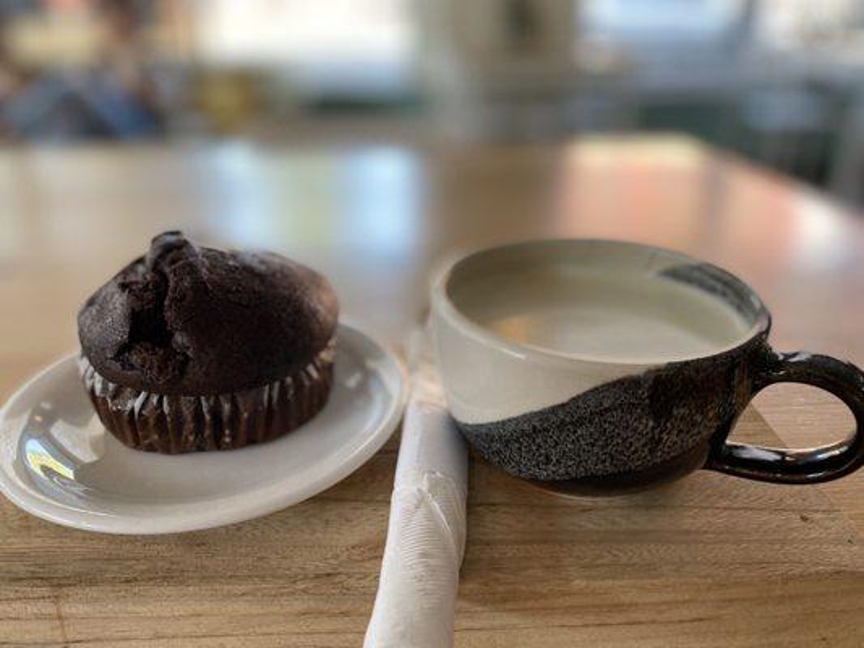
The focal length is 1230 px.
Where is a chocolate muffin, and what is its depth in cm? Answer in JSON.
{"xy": [208, 349], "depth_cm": 37.6}
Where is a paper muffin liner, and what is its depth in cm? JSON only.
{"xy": [211, 412], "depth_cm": 38.4}
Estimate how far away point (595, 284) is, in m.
0.407
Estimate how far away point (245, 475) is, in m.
0.378
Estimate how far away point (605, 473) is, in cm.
34.5
